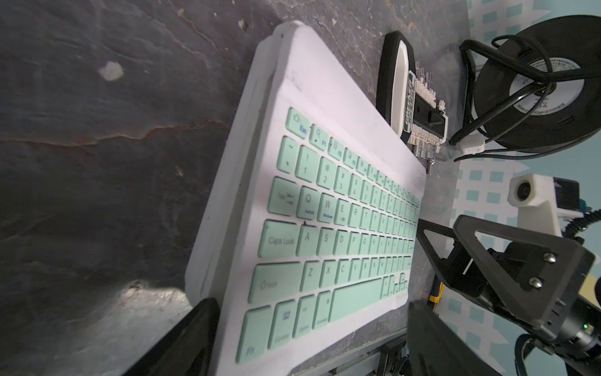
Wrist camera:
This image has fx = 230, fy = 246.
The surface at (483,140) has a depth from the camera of 48.8 cm.
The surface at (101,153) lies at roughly 9.8 cm from the camera.
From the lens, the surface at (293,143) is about 10.7 cm away.
